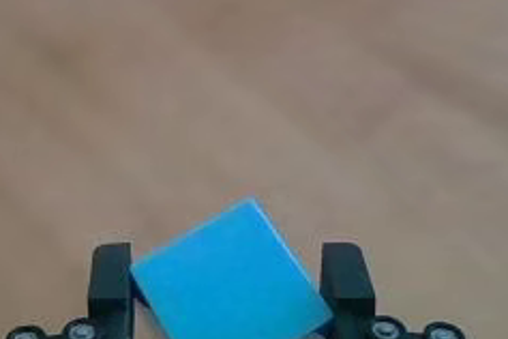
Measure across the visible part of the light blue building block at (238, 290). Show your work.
True size: about 3.0 cm
Opposite edges: (168, 336), (292, 256)
Apparent size = sqrt((292 - 168)^2 + (336 - 256)^2) = 148 px
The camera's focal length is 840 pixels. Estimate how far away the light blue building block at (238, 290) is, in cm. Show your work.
Distance from the camera = focal length * true size / apparent size = 840 * 3.0 / 148 = 17.0 cm
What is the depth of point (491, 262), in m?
0.253
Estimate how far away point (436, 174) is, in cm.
27.4
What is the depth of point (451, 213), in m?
0.265
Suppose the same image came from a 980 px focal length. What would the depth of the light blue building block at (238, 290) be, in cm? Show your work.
Distance from the camera = focal length * true size / apparent size = 980 * 3.0 / 148 = 19.9 cm
